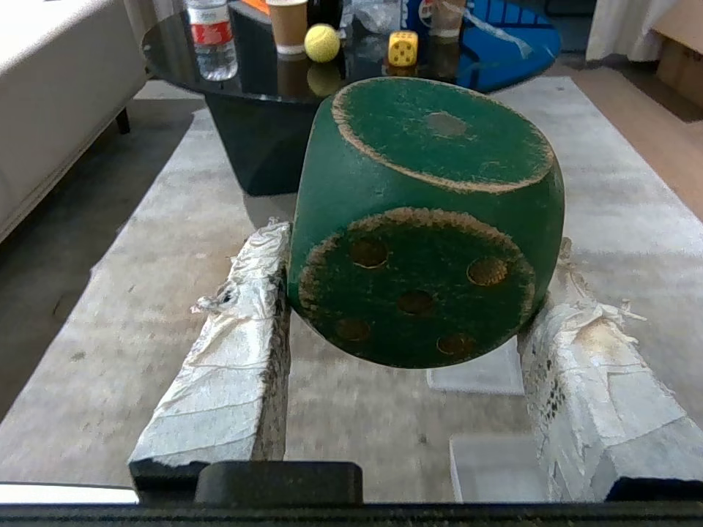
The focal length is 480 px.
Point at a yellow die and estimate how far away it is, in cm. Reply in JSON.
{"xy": [403, 41], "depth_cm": 85.2}
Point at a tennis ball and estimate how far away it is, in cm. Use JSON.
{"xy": [321, 41], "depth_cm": 85.9}
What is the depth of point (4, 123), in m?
0.96
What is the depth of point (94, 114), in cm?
128.3
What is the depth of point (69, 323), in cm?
98.4
